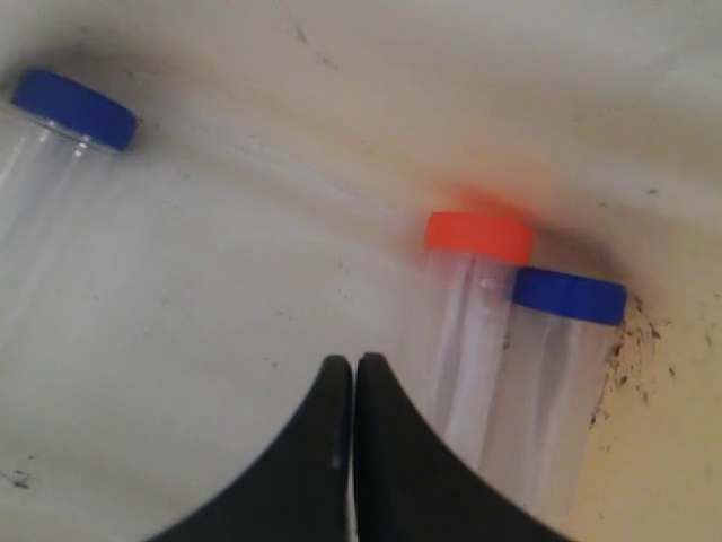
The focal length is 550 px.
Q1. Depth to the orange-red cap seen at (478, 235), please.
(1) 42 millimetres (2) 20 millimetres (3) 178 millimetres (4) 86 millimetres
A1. 3

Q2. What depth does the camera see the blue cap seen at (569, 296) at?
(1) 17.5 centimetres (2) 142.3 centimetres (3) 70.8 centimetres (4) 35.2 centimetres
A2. 1

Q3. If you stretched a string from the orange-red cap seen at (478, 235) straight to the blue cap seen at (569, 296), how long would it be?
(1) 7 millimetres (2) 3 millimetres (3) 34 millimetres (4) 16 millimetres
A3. 3

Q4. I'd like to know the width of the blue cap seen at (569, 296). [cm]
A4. 1.4 centimetres

